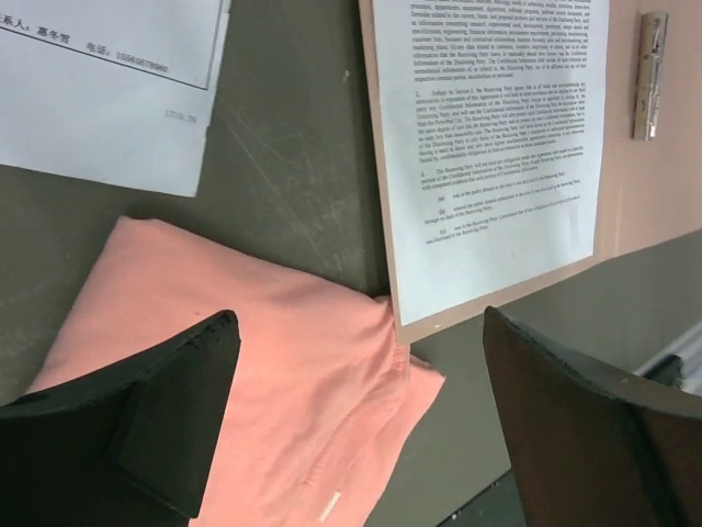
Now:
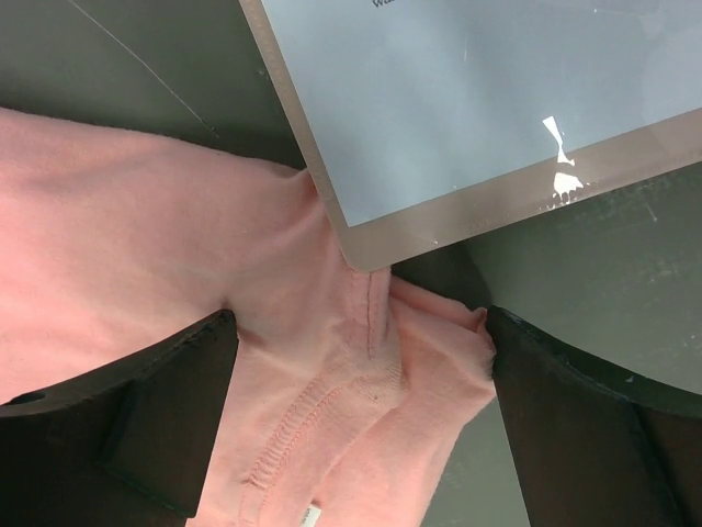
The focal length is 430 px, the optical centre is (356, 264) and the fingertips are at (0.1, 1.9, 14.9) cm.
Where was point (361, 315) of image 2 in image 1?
[397, 366]
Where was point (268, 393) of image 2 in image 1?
[329, 419]
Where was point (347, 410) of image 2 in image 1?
[369, 422]
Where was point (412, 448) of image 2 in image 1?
[395, 439]
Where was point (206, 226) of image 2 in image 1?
[340, 325]
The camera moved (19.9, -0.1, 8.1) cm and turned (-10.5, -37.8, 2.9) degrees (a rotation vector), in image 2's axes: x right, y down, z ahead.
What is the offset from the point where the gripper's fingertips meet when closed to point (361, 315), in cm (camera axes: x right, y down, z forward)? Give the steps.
In image 1: (397, 366)
Lens distortion: small
Without the rotation = (397, 366) rotated by (10.5, 37.8, -2.9) degrees = (759, 292)
Disparity in x = 759 − 361 = 398 px
Pixels from centre = 759 − 356 = 403 px
Depth = (focal length × move right − pixels from centre × move ahead) ÷ disparity = (430 × 19.9 − 403 × 8.1) ÷ 398 = (8557 − 3264.3) ÷ 398 = 5292.7 ÷ 398 = 13.3 cm
Right of the camera = (x − centre x) × depth ÷ focal length = (361 − 356) × 13.3 ÷ 430 = 0.2 cm
Down from the camera = (y − centre y) × depth ÷ focal length = (315 − 264) × 13.3 ÷ 430 = 1.6 cm
From the fingertips = (right, down, depth) − fingertips = (0.2, 1.6, 13.3) − (0.1, 1.9, 14.9) = (0.1, -0.3, -1.6) cm
If I closed now, would that point be between the fingertips? maybe
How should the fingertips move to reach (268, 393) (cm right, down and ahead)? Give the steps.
In image 1: (329, 419)
Lens distortion: small
Without the rotation = (329, 419) rotated by (10.5, 37.8, -2.9) degrees = (650, 347)
Disparity in x = 650 − 268 = 382 px
Pixels from centre = 650 − 356 = 294 px
Depth = (focal length × move right − pixels from centre × move ahead) ÷ disparity = (430 × 19.9 − 294 × 8.1) ÷ 382 = (8557 − 2381.4) ÷ 382 = 6175.6 ÷ 382 = 16.2 cm
Right of the camera = (x − centre x) × depth ÷ focal length = (268 − 356) × 16.2 ÷ 430 = -3.3 cm
Down from the camera = (y − centre y) × depth ÷ focal length = (393 − 264) × 16.2 ÷ 430 = 4.9 cm
From the fingertips = (right, down, depth) − fingertips = (-3.3, 4.9, 16.2) − (0.1, 1.9, 14.9) = (-3.4, 3.0, 1.3) cm
If I closed now, would that point be between the fingertips? no
